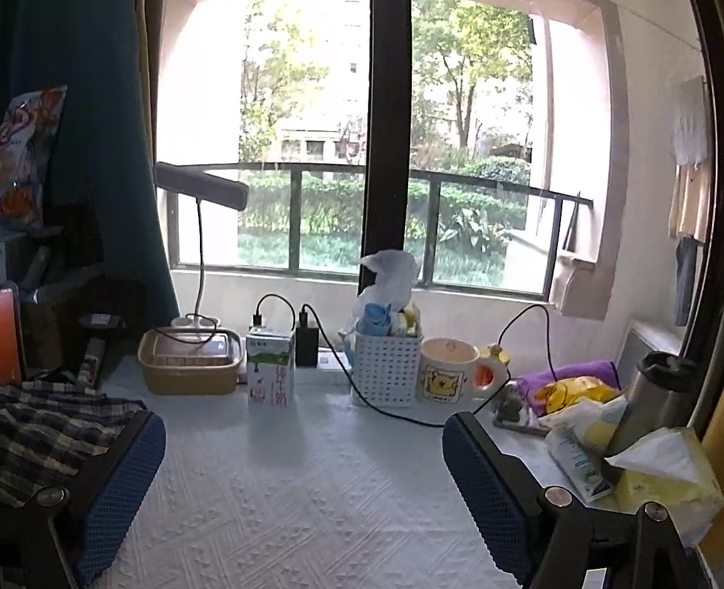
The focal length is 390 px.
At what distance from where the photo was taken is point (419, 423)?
1.702 ft

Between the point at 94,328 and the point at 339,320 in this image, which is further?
the point at 339,320

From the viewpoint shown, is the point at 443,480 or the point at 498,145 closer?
the point at 443,480

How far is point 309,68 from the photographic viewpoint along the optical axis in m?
1.861

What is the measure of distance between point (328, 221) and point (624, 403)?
1881 mm

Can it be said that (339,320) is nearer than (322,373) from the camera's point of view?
No

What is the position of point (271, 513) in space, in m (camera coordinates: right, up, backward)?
(-0.085, -0.221, -0.339)

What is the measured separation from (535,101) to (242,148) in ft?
5.712

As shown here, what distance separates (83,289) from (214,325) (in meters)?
0.251

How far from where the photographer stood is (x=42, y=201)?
0.551 metres

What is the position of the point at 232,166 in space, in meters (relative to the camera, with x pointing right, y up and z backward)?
(-0.704, 0.724, -1.992)

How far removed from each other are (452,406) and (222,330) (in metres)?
0.385

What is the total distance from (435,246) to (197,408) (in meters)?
1.801

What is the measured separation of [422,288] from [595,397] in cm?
169.7

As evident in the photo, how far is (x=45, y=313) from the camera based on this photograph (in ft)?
1.497

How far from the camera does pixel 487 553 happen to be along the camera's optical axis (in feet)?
0.986

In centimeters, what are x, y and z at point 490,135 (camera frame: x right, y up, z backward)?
(75.9, 90.4, -200.5)

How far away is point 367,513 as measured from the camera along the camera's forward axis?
1.161ft

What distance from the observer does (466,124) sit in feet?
6.535

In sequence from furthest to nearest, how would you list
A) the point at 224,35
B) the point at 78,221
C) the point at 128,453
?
the point at 224,35 > the point at 78,221 > the point at 128,453

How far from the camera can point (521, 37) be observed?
1824 mm

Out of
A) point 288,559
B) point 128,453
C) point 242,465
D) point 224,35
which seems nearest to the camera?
point 128,453

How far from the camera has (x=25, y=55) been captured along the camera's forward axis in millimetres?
464
